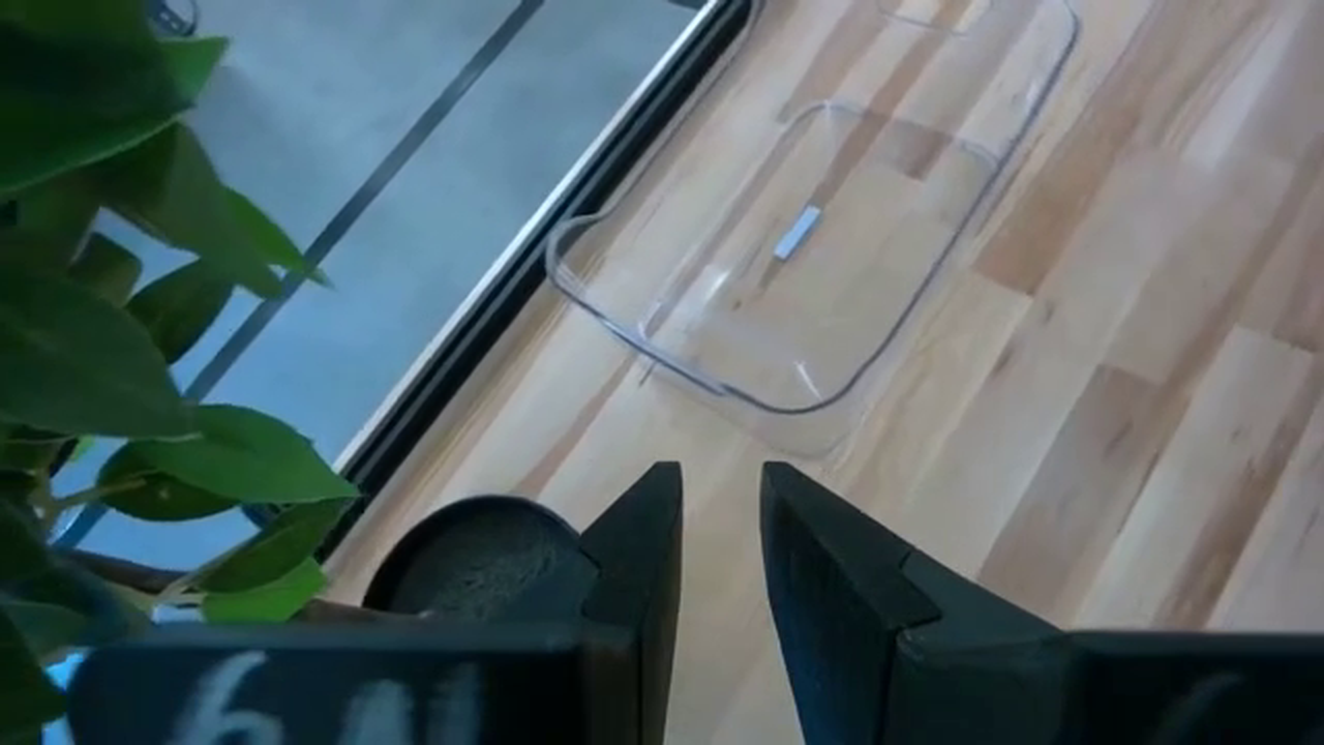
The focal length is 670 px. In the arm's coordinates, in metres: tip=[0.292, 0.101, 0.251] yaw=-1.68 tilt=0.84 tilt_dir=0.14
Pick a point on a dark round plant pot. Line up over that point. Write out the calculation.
Dark round plant pot: at (489, 545)
Spot straight below the gripper: (826, 638)
Offset right in the picture ≈ -0.142 m
Offset up in the picture ≈ 0.035 m
Picture right, in the arm's axes = (cos(yaw), sin(yaw)) = (cos(-1.68), sin(-1.68)) = (-0.109, -0.994)
Picture up, in the arm's axes = (-sin(yaw), cos(yaw)) = (0.994, -0.109)
Move = offset right × picture right + offset up × picture up = -0.142 × (-0.109, -0.994) + 0.035 × (0.994, -0.109) = (0.050, 0.137) m
Target = tip + move = (0.292, 0.101) + (0.050, 0.137) = (0.342, 0.238) m
Length of the move = √(0.050² + 0.137²) = 0.146 m
Lined up before the move (within 0.02 m)? 0.146 ≥ 0.02, so no
